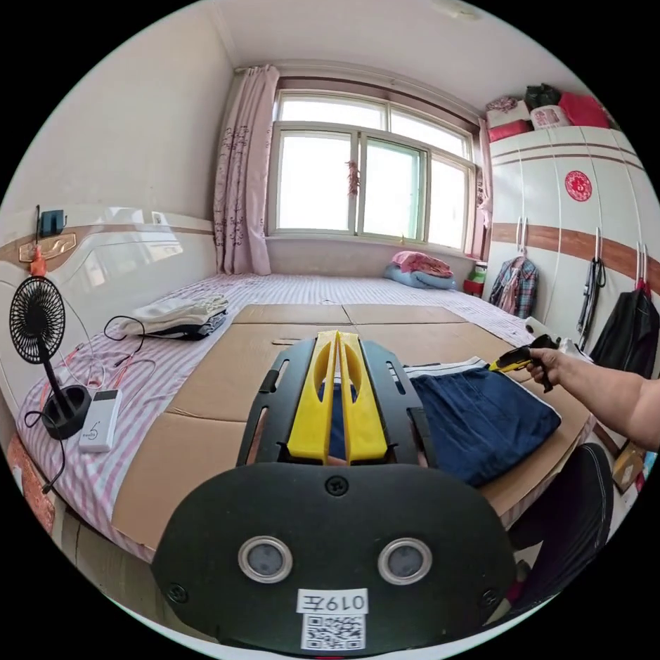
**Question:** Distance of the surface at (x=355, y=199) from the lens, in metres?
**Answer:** The camera is 3.12 m from the surface at (x=355, y=199).

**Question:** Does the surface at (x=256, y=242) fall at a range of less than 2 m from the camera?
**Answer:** No

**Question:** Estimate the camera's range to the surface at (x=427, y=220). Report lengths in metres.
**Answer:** I'd estimate 3.37 m.

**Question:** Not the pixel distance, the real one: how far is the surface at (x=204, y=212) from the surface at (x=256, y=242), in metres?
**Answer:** 0.94 m

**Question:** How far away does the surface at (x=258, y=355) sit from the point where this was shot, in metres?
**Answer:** About 0.84 m.

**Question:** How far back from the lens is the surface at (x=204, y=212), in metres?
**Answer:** Its depth is about 2.29 m.

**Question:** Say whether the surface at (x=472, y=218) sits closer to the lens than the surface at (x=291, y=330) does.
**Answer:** No

